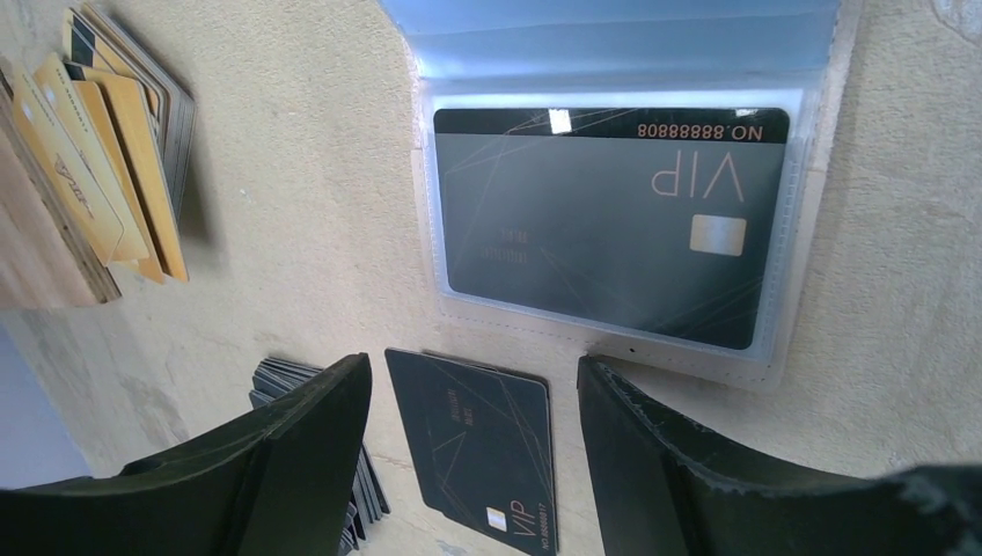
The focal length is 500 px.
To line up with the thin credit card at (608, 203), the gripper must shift right.
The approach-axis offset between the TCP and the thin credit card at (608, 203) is 1.3 centimeters.
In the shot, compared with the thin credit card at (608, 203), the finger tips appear lower.
